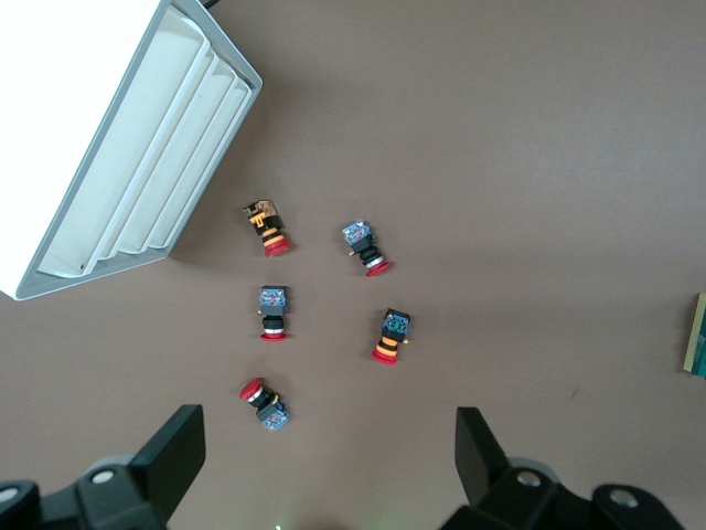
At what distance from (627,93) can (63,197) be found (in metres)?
0.686

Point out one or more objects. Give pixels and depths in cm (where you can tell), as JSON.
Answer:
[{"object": "load switch", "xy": [698, 335]}, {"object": "white tray rack", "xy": [99, 145], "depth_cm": 34.2}]

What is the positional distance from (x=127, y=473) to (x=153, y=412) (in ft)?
2.106

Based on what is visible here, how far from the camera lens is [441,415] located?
667 millimetres

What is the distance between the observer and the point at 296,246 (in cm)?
62.6

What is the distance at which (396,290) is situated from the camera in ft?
2.086

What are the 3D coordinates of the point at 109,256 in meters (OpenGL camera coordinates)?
(-0.269, 0.014, -0.462)

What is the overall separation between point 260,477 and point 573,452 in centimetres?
50.2

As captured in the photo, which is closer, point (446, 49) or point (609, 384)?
point (446, 49)

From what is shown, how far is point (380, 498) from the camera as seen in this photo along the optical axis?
0.691 meters

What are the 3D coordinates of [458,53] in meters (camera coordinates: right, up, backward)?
(0.139, 0.296, -0.582)

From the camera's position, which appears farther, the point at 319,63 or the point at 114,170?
the point at 319,63

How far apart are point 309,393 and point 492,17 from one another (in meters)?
0.599

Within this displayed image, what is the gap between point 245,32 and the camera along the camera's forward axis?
0.579 m

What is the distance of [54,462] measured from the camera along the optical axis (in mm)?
684

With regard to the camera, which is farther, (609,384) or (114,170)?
(609,384)

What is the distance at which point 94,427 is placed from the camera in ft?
2.213

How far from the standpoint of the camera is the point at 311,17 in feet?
1.887
